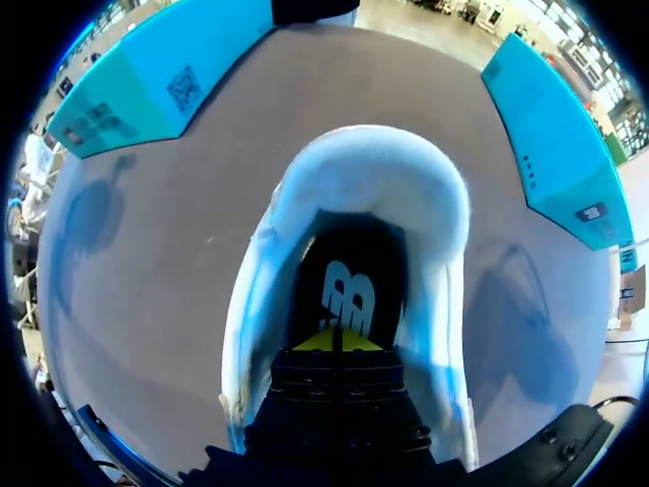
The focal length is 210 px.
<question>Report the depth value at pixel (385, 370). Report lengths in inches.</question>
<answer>approx. 2.8in</answer>
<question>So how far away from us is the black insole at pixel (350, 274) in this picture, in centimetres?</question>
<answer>approx. 10.1cm</answer>
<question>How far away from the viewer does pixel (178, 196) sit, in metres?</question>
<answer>approx. 0.147m</answer>
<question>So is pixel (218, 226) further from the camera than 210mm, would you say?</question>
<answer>nope</answer>
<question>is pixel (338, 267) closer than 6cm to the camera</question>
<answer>nope</answer>
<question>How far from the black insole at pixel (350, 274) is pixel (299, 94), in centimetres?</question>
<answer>approx. 19.4cm</answer>
